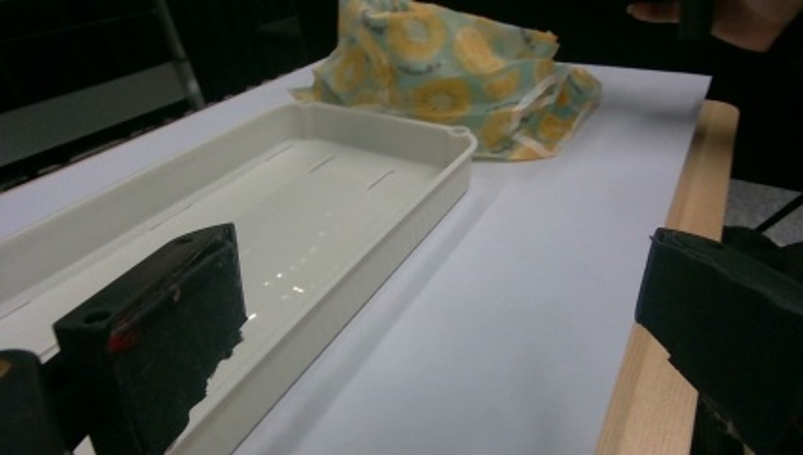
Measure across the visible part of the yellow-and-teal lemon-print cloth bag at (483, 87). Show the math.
Actual size ≈ 26.0 cm
Edge pixels: (333, 51), (587, 112)
Apparent size = √((587 − 333)² + (112 − 51)²) = 261 px
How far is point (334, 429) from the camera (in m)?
0.180
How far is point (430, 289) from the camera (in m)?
0.244
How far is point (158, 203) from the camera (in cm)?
31.2
